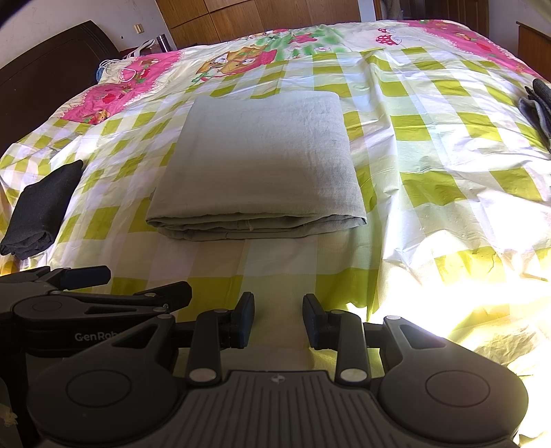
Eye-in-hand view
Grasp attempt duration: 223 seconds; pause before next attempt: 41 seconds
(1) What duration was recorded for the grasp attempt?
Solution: 223 seconds
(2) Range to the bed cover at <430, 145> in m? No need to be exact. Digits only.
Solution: 0.24
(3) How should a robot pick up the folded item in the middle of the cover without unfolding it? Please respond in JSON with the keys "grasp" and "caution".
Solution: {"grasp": "Grip all the layers together along a folded edge", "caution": "Lift slowly and avoid catching the cover underneath"}
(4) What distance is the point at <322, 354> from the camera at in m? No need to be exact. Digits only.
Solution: 0.15
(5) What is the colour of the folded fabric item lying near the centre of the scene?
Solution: Grey
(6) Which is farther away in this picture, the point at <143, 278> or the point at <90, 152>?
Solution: point at <90, 152>
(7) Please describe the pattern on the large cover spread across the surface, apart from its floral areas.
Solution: It has a checked pattern of yellow-green and white.
